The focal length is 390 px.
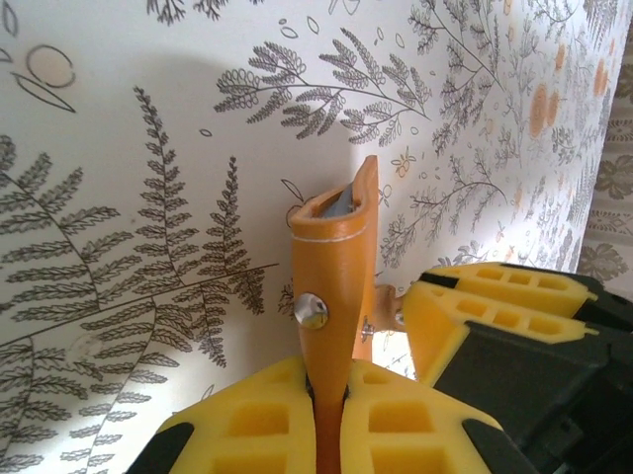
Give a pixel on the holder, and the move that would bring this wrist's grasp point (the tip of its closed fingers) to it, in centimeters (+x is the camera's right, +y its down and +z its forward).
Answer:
[330,267], offset (0.0, -2.9, -2.8)

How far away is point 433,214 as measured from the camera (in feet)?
0.648

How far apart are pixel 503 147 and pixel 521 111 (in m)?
0.036

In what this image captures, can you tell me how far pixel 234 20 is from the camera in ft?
0.315

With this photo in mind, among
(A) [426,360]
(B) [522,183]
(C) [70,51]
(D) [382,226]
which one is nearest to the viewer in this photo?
(C) [70,51]

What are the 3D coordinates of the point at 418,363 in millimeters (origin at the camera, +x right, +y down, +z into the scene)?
(37, 47, 144)

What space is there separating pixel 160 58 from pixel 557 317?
0.463 ft

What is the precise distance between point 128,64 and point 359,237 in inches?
2.40

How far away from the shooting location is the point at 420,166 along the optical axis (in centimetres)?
17.8

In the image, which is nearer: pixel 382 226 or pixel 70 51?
pixel 70 51

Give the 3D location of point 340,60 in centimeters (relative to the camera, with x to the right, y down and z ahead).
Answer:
(0.7, -5.8, 12.6)

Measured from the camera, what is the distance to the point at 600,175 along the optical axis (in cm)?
60.3

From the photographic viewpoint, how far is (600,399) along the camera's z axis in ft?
0.377

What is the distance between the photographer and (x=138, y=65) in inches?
3.22

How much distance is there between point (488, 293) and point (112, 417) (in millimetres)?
135

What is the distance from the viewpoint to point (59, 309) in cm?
8.0

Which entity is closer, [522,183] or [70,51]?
[70,51]

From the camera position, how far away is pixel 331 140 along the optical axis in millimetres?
131
